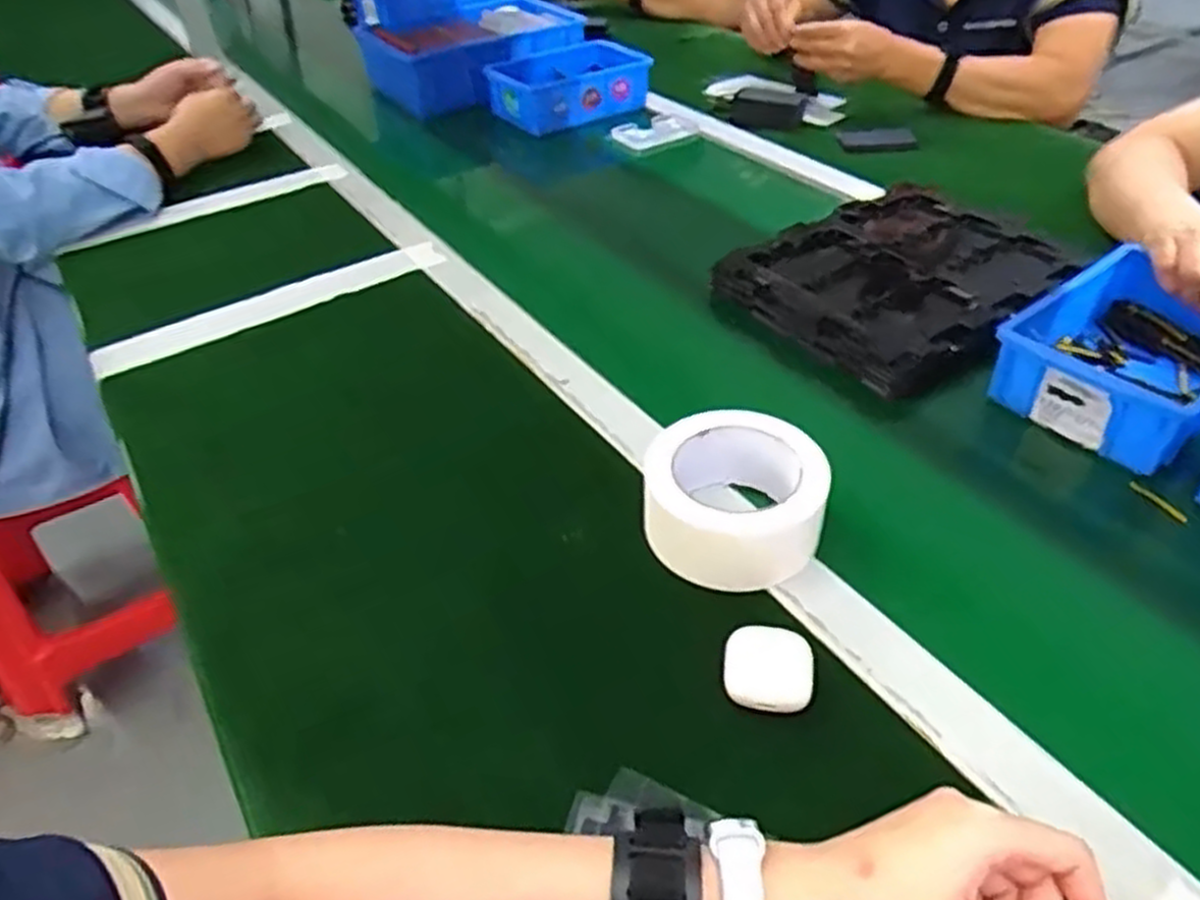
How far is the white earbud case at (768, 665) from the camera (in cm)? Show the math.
Opposite edges: (722, 670), (814, 670)
True size ≈ 5.0 cm
Apparent size = 814 − 722 = 92 px
Focal length ≈ 820 px
Depth = focal length × true size / apparent size = 820 × 5.0 / 92 = 44.6 cm
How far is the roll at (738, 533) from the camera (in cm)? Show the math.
Opposite edges: (642, 482), (831, 482)
True size ≈ 11.9 cm
Apparent size = 831 − 642 = 189 px
Depth = focal length × true size / apparent size = 820 × 11.9 / 189 = 51.6 cm
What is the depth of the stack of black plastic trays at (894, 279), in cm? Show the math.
Opposite edges: (710, 283), (1078, 265)
True size ≈ 33.5 cm
Apparent size = √((1078 − 710)² + (283 − 265)²) = 368 px
Depth = focal length × true size / apparent size = 820 × 33.5 / 368 = 74.6 cm
